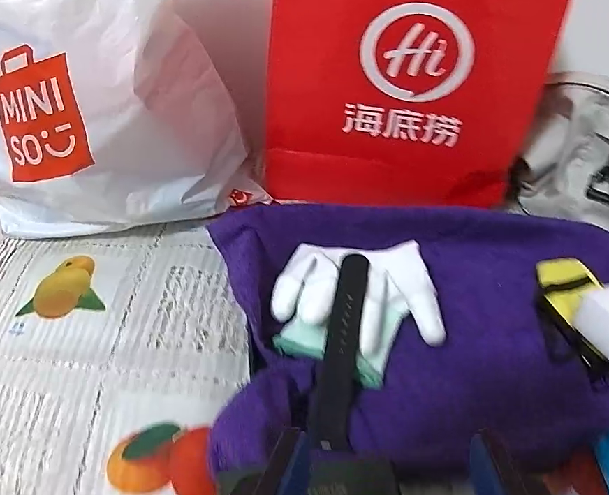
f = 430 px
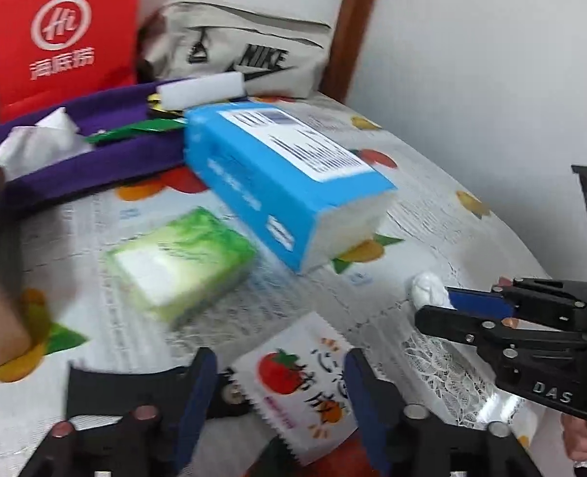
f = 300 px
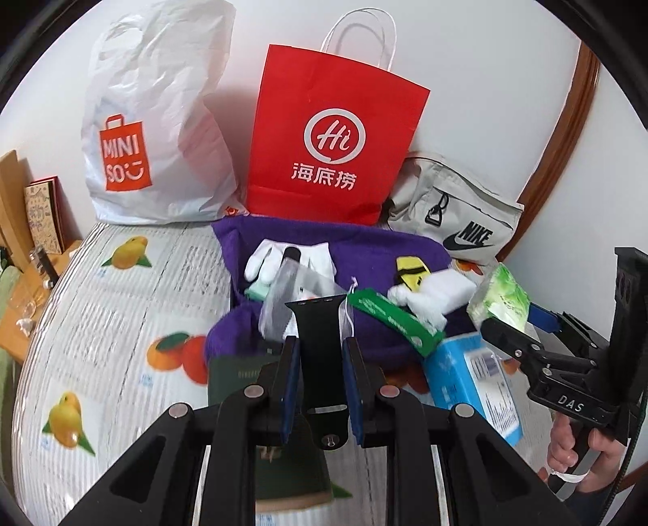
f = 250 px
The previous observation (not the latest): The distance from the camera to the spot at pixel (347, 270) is 20.3 cm.
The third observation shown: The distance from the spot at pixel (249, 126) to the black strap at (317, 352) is 41.3 cm.
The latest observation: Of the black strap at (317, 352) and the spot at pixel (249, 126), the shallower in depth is the black strap at (317, 352).
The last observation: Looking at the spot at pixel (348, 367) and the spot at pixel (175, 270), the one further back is the spot at pixel (175, 270).
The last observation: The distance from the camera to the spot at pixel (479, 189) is 37.9 cm.
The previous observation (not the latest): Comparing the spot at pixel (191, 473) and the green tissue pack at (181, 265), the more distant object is the green tissue pack at (181, 265).
